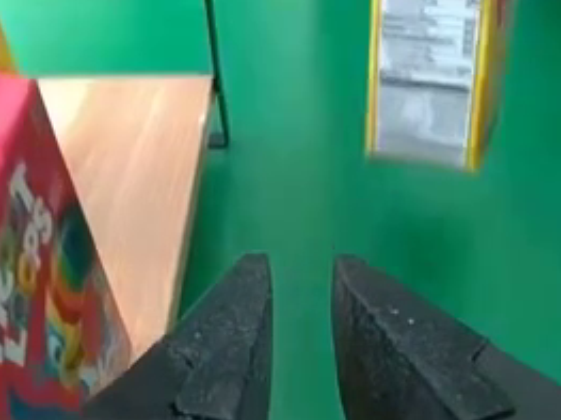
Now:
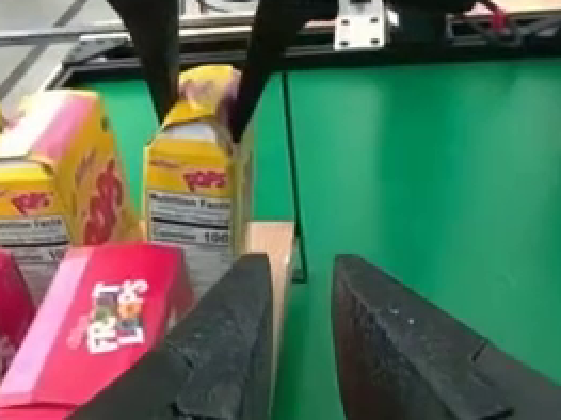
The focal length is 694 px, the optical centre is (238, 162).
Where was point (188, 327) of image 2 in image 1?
on the gripper
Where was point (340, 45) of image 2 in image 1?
out of view
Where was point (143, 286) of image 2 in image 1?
out of view
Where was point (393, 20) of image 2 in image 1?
out of view
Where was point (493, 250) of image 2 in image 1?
hidden
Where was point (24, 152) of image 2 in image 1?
out of view
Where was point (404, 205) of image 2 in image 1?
[340, 60]
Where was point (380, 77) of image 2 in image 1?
out of view
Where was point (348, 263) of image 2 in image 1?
on the gripper
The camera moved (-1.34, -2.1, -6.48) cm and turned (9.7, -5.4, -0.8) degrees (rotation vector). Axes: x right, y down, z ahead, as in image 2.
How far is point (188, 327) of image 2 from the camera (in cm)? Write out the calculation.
Same point in image 1: it moves with the camera, so can't triangulate
Depth ≈ 7.8 cm
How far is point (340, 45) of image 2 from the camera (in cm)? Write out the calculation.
Same point in image 1: out of view, so can't triangulate
Depth ≈ 69.9 cm
